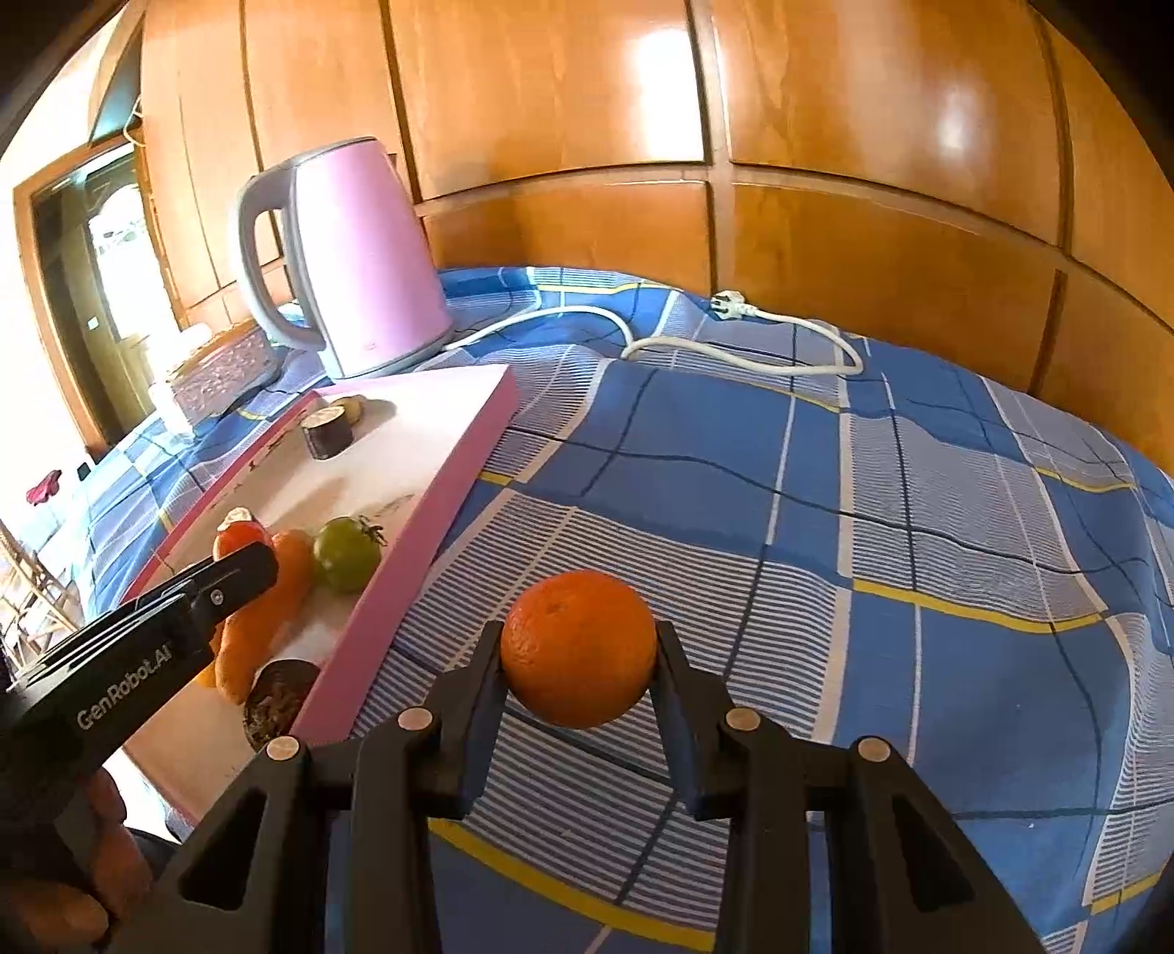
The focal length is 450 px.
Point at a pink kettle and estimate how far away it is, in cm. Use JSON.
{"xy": [365, 282], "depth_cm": 33.2}
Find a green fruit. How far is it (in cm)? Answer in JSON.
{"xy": [348, 548], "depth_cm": 17.4}
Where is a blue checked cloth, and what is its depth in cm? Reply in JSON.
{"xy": [910, 551], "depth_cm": 17.9}
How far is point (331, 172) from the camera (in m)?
0.263
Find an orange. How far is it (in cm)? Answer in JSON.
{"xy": [580, 634], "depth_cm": 9.6}
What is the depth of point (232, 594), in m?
0.117
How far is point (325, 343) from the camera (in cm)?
35.8
